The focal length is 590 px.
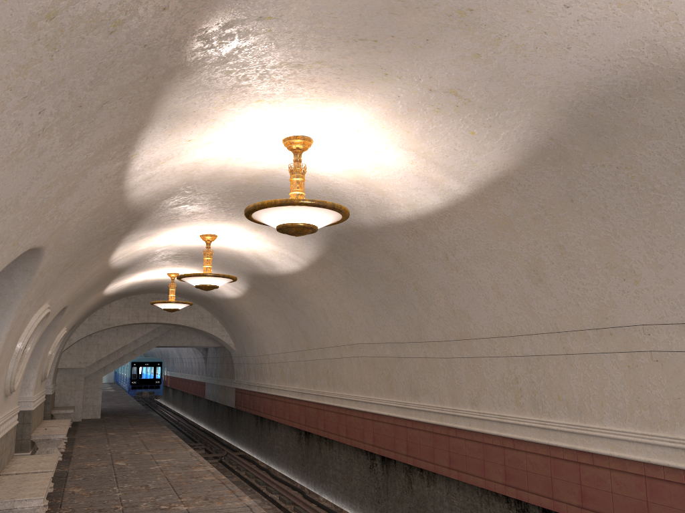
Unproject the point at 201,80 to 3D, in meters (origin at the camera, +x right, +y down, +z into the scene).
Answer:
(-0.93, -1.16, 3.92)

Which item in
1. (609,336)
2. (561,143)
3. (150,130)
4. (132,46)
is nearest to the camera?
(132,46)

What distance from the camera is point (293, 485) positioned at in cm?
1398

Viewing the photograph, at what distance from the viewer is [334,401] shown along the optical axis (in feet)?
39.4

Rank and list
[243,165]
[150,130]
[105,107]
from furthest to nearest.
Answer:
[243,165] > [150,130] > [105,107]

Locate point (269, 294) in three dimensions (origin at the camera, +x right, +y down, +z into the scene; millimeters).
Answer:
(-1631, 865, 13334)

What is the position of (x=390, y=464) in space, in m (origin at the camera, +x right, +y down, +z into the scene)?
(0.80, 3.48, 9.89)

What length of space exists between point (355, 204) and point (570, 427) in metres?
3.49

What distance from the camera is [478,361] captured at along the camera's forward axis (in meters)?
7.50

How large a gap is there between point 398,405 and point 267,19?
7252 mm

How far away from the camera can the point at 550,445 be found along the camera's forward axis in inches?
250

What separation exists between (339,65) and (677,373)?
3755mm

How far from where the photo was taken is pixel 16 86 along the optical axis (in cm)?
239

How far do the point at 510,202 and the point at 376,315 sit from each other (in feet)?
14.3

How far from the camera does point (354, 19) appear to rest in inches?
145

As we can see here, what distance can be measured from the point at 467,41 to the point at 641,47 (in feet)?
3.49

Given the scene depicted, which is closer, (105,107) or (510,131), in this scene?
(105,107)

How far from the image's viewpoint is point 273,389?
52.6ft

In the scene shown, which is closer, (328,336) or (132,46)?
(132,46)

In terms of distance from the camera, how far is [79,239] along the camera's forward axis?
6.29 meters

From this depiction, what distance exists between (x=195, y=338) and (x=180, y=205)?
1470 centimetres

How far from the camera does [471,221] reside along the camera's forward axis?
20.7 feet

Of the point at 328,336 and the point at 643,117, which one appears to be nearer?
the point at 643,117
